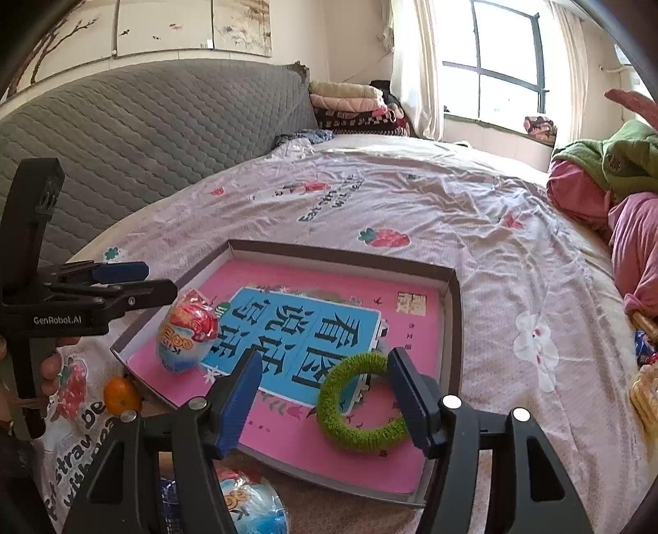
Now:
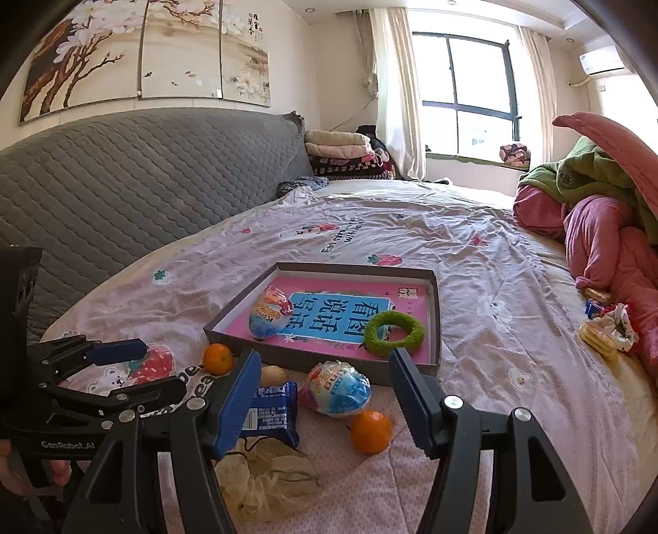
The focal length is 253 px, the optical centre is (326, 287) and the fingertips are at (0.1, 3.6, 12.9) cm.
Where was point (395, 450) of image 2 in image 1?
out of view
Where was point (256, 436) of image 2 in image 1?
out of view
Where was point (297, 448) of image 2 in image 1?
out of view
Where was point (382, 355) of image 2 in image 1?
[339, 450]
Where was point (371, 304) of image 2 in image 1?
[348, 323]
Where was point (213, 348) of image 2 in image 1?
[112, 387]
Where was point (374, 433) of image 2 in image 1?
out of view
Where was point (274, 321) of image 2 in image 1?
[185, 353]
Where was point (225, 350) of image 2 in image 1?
[126, 390]
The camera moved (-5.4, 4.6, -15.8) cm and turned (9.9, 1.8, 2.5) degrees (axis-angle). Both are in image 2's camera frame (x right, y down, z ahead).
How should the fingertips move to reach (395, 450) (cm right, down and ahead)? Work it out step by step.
Same point in image 1: out of view, so can't triangulate
Estimated depth ≈ 18.2 cm
Right of the camera ≈ 6.0 cm
Down from the camera ≈ 14.3 cm
Offset = (right, down, depth) − fingertips = (6.0, 14.3, 18.2) − (0.1, 3.6, 12.9) = (5.9, 10.7, 5.3) cm
Between the fingers? no
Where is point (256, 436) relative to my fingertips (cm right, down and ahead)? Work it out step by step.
Same point in image 1: out of view, so can't triangulate
Estimated depth ≈ 19.3 cm
Right of the camera ≈ -6.3 cm
Down from the camera ≈ 13.4 cm
Offset = (right, down, depth) − fingertips = (-6.3, 13.4, 19.3) − (0.1, 3.6, 12.9) = (-6.4, 9.8, 6.4) cm
Between the fingers? no
